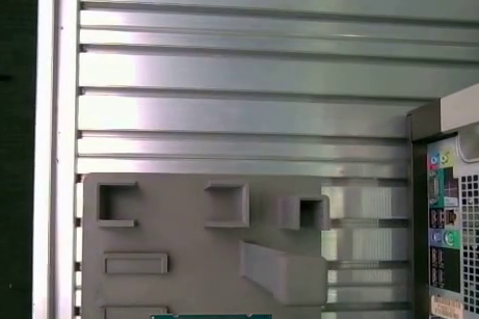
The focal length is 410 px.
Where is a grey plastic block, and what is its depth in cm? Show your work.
Location: (294, 277)
Edges: (277, 300), (287, 253)
Apparent size = sqrt((287 - 277)^2 + (300 - 253)^2) = 48 px
Real size ≈ 2.8 cm
Distance = focal length * real size / apparent size = 410 * 2.8 / 48 = 23.9 cm
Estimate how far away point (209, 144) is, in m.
0.384
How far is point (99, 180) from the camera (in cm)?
33.2
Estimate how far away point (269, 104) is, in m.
0.389
